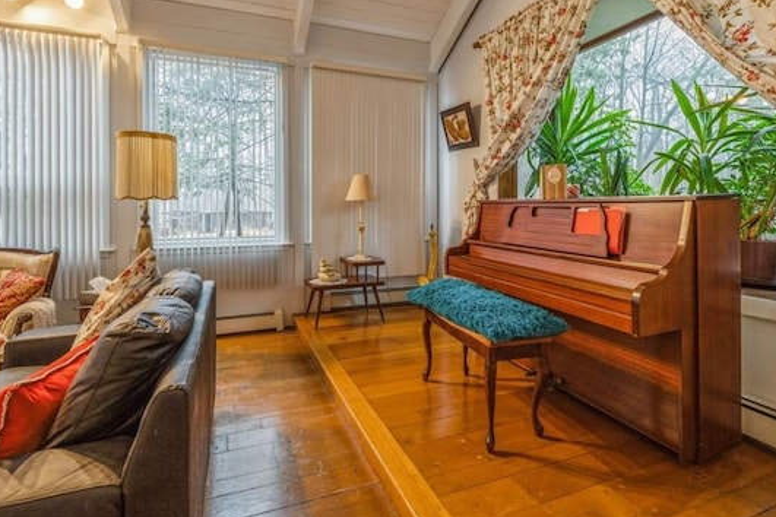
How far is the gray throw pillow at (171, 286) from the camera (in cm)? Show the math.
Opposite edges: (147, 291), (198, 301)
Real size ≈ 21.0 cm
Size in the image = √((198 − 147)² + (301 − 291)²) = 52 px
Focal length ≈ 420 px
Distance from the camera = focal length × real size / size in the image = 420 × 21.0 / 52 = 169.6 cm
